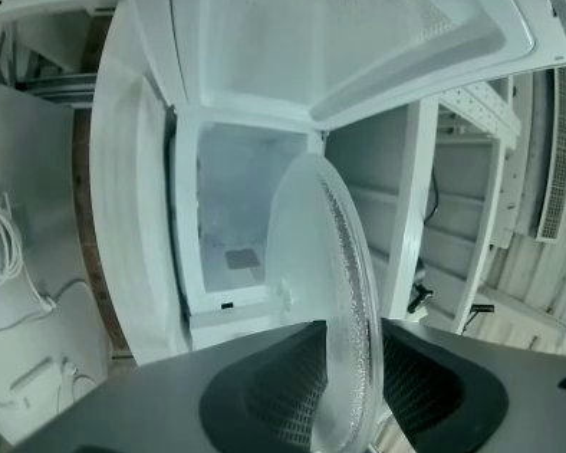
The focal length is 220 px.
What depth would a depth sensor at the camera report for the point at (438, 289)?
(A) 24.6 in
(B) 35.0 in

A

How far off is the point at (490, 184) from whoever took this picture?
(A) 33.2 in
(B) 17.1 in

B

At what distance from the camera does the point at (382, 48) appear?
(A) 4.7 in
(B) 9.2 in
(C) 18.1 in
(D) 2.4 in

A

